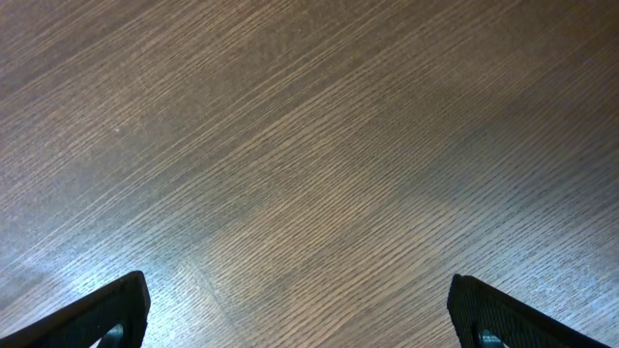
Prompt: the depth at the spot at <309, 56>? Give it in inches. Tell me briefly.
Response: Looking through the camera, the spot at <309, 56> is about 8.8 inches away.

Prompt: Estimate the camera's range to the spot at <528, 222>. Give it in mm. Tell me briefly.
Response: The range from the camera to the spot at <528, 222> is 212 millimeters.

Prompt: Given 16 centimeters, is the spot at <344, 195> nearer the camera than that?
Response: Nope.

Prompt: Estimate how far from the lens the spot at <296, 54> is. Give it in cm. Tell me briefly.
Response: The z-distance from the camera to the spot at <296, 54> is 22.3 centimeters.

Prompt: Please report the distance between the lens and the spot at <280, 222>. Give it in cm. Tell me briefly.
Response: The spot at <280, 222> has a depth from the camera of 21.8 centimeters.

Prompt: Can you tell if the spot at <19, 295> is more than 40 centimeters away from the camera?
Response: Nope.

